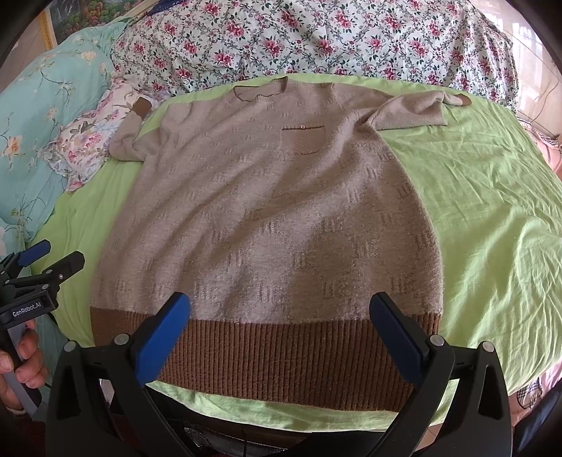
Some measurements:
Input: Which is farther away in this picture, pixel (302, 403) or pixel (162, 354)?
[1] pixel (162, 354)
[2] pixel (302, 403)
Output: [2]
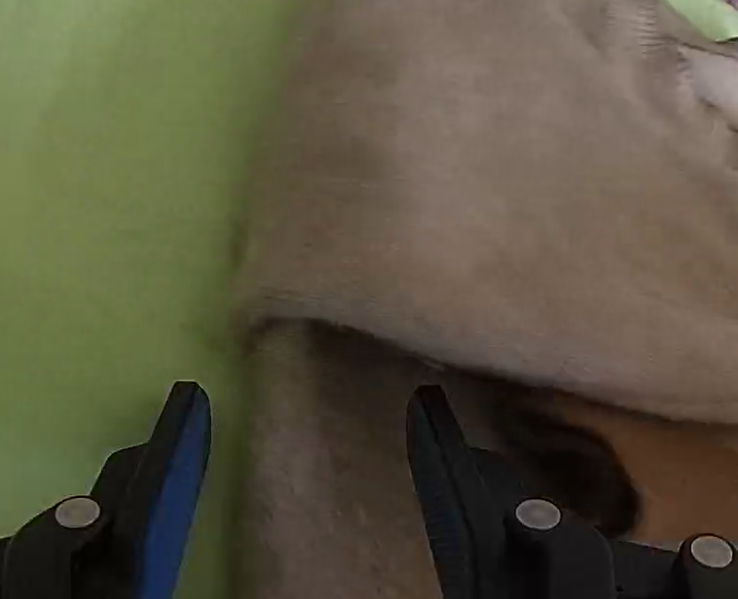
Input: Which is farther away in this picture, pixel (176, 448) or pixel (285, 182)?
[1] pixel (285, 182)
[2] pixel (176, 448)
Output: [1]
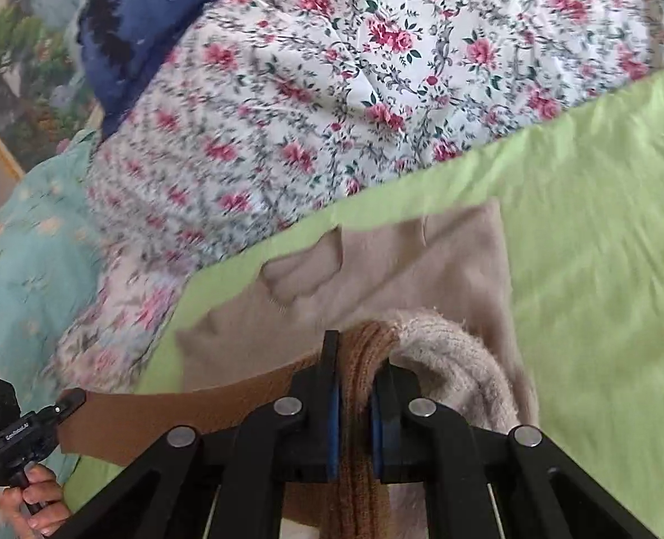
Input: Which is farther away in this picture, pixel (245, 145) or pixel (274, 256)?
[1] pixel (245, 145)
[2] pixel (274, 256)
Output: [2]
